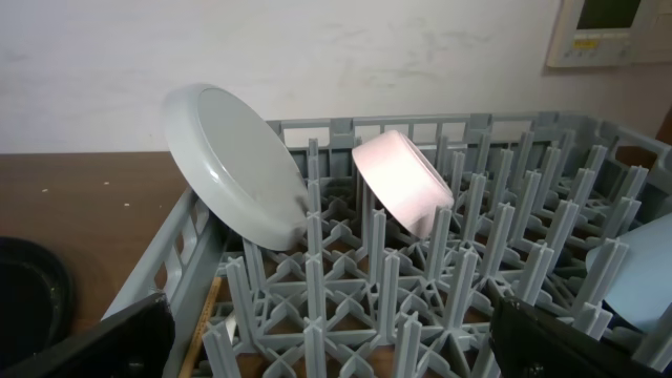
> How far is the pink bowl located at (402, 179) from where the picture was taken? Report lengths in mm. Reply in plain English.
The pink bowl located at (402, 179) is at a depth of 308 mm.
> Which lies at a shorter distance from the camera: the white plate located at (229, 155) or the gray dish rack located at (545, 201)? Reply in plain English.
Measured from the camera, the closer of the white plate located at (229, 155) and the gray dish rack located at (545, 201) is the white plate.
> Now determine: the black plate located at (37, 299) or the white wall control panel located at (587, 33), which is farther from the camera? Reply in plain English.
Depth comparison of the black plate located at (37, 299) and the white wall control panel located at (587, 33): the farther is the white wall control panel.
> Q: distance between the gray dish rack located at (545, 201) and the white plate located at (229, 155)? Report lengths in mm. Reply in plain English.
As the crow flies, the gray dish rack located at (545, 201) to the white plate located at (229, 155) is 386 mm.
